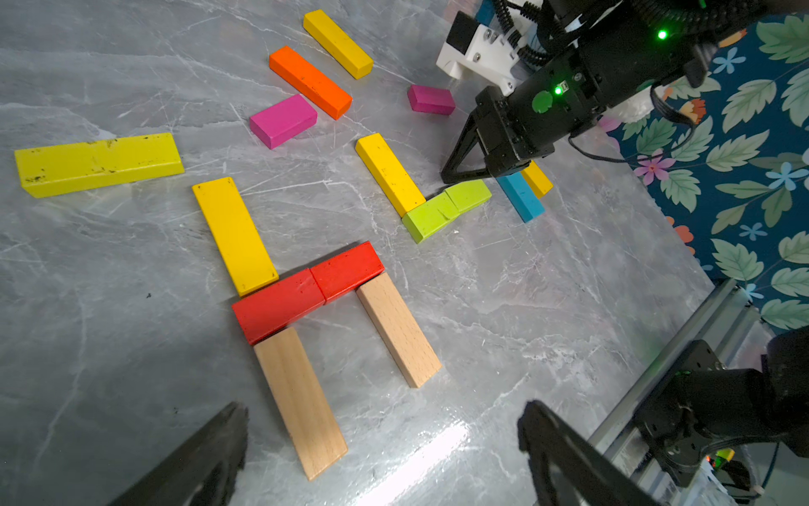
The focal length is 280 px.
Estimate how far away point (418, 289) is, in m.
0.27
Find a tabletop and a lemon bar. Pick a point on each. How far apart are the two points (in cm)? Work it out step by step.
Tabletop: pixel (548, 316), depth ≈ 32.1 cm
Lemon bar: pixel (99, 164), depth ≈ 20.3 cm
Gap in the image plane ≈ 40.8 cm
Depth gap = 32.1 - 20.3 = 11.8 cm
Straight-line distance = sqrt(gap in the image plane^2 + depth gap^2) = sqrt(40.8^2 + 11.8^2) = 42.5 cm
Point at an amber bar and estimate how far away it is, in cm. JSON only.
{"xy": [538, 180], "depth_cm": 38.5}
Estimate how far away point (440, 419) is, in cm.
23.6
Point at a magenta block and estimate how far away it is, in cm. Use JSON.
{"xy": [281, 120], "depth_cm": 27.2}
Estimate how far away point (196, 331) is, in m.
0.20
